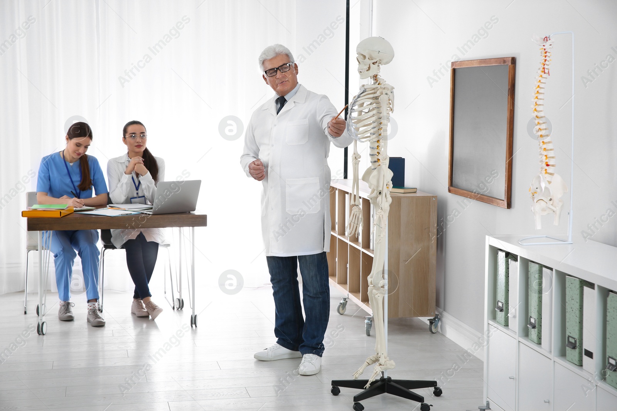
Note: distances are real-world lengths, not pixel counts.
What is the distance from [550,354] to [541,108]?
0.87 m

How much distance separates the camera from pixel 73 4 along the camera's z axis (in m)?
4.57

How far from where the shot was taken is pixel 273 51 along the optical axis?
9.47 ft

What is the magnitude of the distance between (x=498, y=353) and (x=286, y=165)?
4.26 feet

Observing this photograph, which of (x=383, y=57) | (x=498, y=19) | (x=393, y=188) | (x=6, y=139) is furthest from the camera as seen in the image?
(x=6, y=139)

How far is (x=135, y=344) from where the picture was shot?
133 inches

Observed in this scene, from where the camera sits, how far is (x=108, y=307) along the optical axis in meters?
4.20

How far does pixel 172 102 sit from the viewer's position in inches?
187

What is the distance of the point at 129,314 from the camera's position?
4020mm

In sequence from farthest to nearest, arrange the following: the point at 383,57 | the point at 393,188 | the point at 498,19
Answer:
1. the point at 393,188
2. the point at 498,19
3. the point at 383,57

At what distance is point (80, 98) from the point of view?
15.2 ft

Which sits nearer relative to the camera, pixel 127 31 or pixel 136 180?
pixel 136 180

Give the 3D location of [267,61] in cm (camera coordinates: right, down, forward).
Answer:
(-20, -71, 291)

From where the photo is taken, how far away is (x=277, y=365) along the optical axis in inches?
121

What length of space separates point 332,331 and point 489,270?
1.48 m

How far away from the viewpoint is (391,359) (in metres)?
3.19

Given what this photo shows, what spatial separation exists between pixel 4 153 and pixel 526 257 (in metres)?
4.04

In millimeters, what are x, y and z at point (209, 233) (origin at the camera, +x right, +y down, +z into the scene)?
(-817, 230, 4902)

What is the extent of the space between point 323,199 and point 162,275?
2393 millimetres

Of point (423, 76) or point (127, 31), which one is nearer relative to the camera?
point (423, 76)

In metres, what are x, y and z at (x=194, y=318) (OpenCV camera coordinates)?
(-0.72, 0.71, 3.72)

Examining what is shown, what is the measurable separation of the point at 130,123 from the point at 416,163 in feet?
6.30
